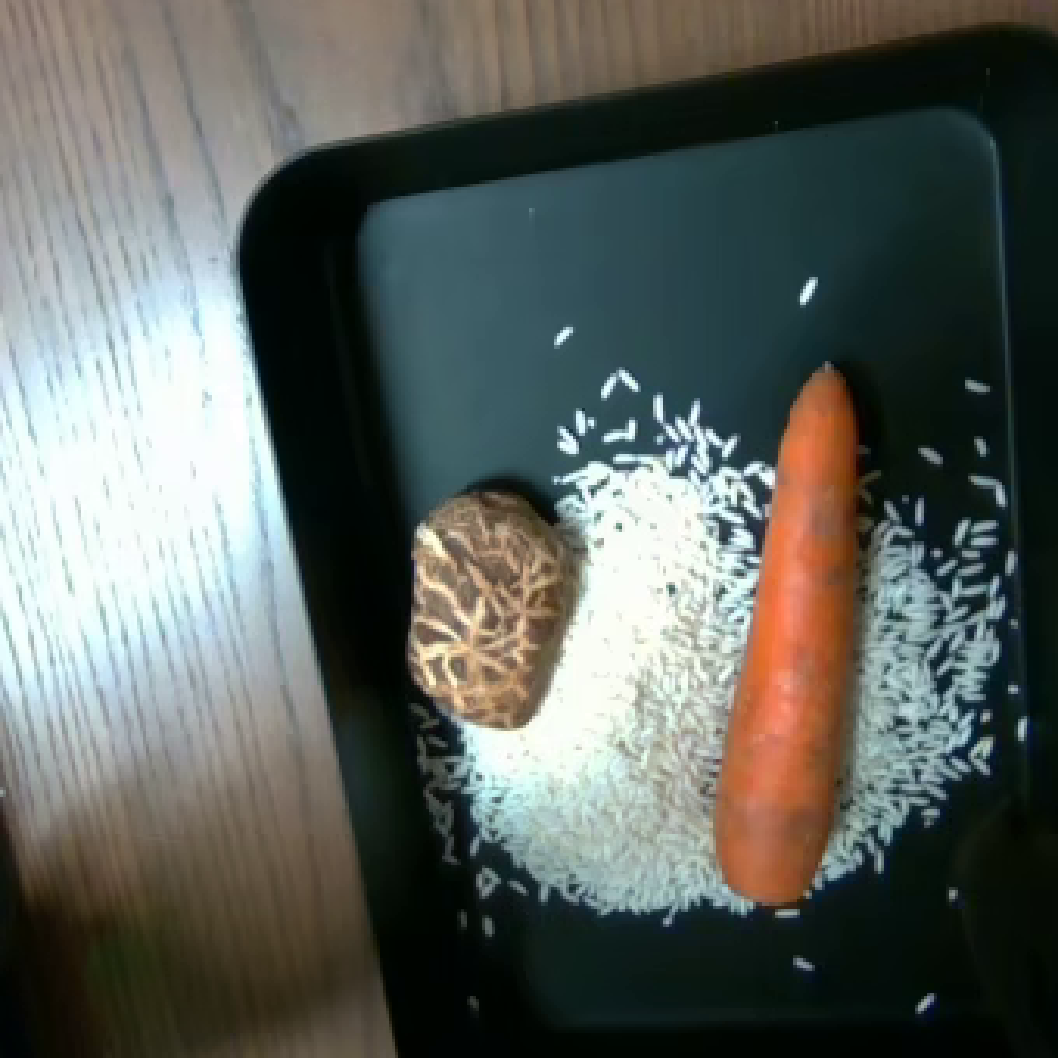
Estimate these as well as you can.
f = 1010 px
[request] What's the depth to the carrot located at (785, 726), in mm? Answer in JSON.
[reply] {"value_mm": 251}
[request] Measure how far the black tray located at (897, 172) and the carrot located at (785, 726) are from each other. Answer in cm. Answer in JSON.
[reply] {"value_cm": 14}
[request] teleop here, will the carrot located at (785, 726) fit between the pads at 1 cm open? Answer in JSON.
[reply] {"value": false}
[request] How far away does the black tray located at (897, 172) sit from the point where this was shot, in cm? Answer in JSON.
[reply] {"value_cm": 24}
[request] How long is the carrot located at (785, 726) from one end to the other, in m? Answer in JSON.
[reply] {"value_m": 0.13}
